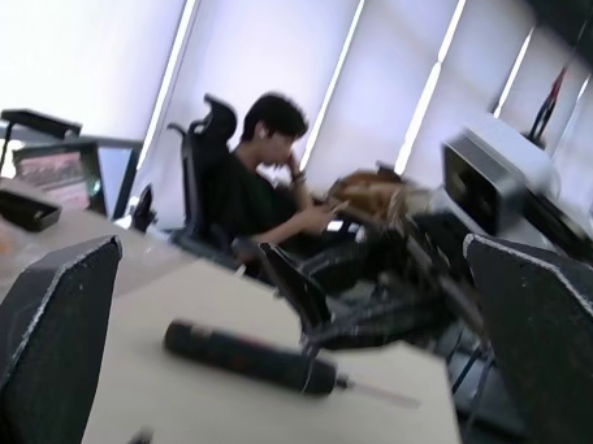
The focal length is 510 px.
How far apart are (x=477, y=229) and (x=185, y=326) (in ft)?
1.08

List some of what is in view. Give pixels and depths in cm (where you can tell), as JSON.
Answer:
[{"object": "electric screwdriver", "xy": [249, 357], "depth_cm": 48.5}, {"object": "person", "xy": [263, 178]}]

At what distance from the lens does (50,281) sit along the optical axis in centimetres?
7.1

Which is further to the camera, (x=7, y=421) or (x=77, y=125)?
(x=77, y=125)

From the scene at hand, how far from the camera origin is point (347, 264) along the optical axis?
283mm

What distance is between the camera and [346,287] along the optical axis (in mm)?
280

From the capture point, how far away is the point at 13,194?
686 millimetres

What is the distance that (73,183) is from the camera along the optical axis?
99.9 cm

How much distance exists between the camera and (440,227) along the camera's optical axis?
0.860 ft

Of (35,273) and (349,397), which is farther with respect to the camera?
(349,397)

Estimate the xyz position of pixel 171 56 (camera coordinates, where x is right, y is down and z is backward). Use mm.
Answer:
(-382, -505, -1526)

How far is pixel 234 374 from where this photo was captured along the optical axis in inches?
19.68

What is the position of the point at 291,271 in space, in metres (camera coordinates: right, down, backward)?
(-0.003, 0.026, -0.274)

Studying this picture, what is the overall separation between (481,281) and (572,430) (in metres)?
0.03

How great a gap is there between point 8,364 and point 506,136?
9.15 inches

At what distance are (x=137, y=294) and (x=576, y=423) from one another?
22.55 inches

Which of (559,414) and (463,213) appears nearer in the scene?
(559,414)

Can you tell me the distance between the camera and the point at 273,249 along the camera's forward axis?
0.938 ft
